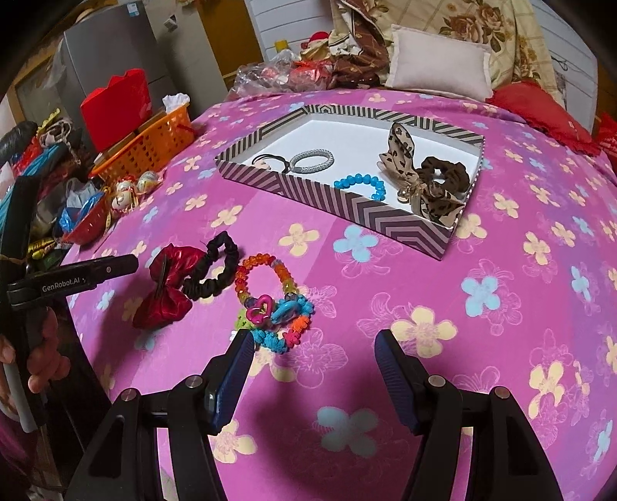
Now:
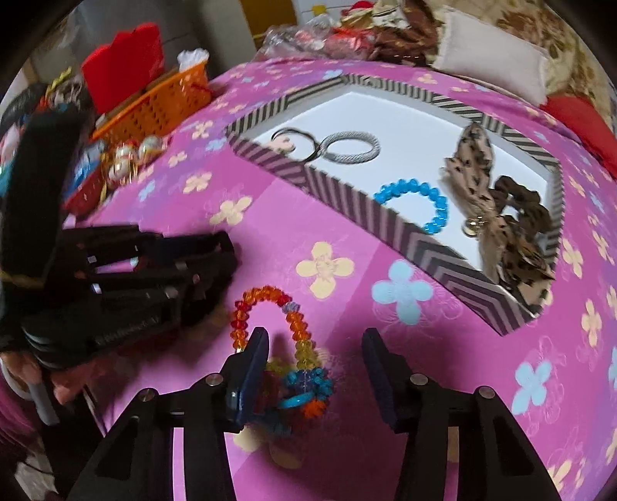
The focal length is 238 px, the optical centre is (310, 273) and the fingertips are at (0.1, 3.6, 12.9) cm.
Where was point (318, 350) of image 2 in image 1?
[299, 287]
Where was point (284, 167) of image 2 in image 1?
[264, 180]
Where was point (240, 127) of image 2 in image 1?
[227, 156]
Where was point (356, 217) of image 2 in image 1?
[318, 203]
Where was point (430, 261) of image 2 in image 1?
[369, 216]
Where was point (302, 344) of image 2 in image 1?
[287, 283]
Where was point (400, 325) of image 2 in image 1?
[356, 263]
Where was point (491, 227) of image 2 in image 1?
[416, 191]
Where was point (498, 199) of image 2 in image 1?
[424, 173]
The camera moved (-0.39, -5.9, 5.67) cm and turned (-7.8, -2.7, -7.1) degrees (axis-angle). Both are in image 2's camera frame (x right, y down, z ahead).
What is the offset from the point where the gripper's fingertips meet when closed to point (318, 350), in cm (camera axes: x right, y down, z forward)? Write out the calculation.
Match in image 1: (299, 287)
Lens distortion: small
With the camera's turn undone = (299, 287) rotated by (7.8, 2.7, 7.1) degrees = (311, 254)
Parallax in y = 254 - 350 = -96 px
Pixels from centre = 254 - 273 = -19 px
Depth = (focal length * move down - pixels from centre * move ahead) / parallax = (238 * (-5.9) - (-19) * 5.67) / (-96) = (-1404.2 - (-107.73)) / (-96) = -1296.47 / (-96) = 13.5 cm
Right of the camera ≈ 0.5 cm
Down from the camera ≈ 4.5 cm
Offset = (right, down, depth) - fingertips = (0.5, 4.5, 13.5) - (0.1, 3.6, 12.9) = (0.4, 0.9, 0.6) cm
Between the fingers? yes
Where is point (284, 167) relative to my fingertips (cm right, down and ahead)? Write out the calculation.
Match in image 1: (264, 180)
Lens distortion: too large to triangulate
Estimated depth ≈ 18.6 cm
Right of the camera ≈ -2.3 cm
Down from the camera ≈ -9.0 cm
Offset = (right, down, depth) - fingertips = (-2.3, -9.0, 18.6) - (0.1, 3.6, 12.9) = (-2.4, -12.6, 5.7) cm
Between the fingers? no
